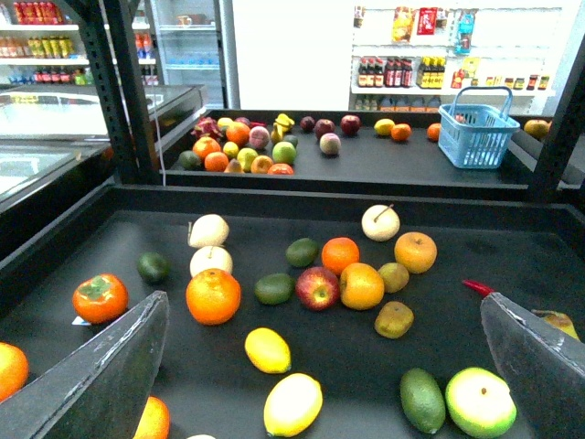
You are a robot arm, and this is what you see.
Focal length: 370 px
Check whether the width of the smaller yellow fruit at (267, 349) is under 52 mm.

no

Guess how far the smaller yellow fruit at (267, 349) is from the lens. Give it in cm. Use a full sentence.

In camera coordinates, the smaller yellow fruit at (267, 349) has a depth of 56.7 cm.

